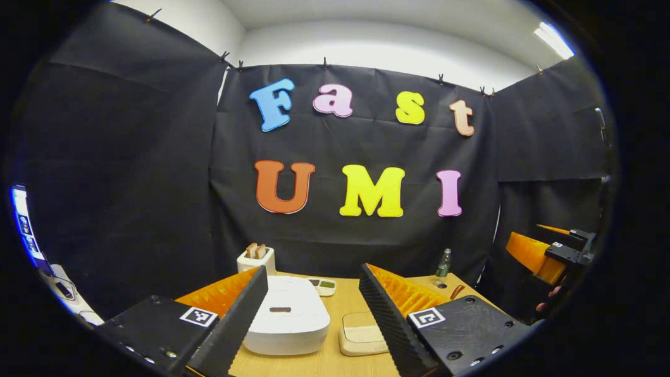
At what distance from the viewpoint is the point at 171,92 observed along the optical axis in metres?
0.589

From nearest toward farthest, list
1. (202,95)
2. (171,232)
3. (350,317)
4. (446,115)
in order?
(350,317) < (171,232) < (202,95) < (446,115)

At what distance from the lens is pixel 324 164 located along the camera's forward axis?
98.7 cm

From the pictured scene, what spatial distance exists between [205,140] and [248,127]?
0.803ft

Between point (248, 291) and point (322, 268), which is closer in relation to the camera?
point (248, 291)

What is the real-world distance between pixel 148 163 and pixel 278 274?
829mm

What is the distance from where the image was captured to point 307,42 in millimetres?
1187

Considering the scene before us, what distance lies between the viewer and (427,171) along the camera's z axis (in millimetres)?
979

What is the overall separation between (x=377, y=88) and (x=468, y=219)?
3.128ft

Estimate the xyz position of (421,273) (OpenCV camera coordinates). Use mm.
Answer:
(494, 548, 979)

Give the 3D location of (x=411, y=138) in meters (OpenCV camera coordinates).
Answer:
(0.404, -0.293, 0.973)

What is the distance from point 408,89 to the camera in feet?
3.172

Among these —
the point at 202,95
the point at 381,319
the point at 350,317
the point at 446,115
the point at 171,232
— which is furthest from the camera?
the point at 446,115

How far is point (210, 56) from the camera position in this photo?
72.0 centimetres

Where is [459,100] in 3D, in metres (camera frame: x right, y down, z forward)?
(0.774, -0.594, 0.947)

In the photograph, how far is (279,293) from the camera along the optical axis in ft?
1.495

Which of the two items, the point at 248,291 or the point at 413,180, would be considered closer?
the point at 248,291

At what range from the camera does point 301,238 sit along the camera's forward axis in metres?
0.964

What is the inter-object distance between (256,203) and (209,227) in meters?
0.305

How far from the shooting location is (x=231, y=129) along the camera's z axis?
92.7cm

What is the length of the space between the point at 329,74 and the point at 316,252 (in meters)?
1.094

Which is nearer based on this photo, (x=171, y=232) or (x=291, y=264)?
(x=171, y=232)

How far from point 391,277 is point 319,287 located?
761 mm
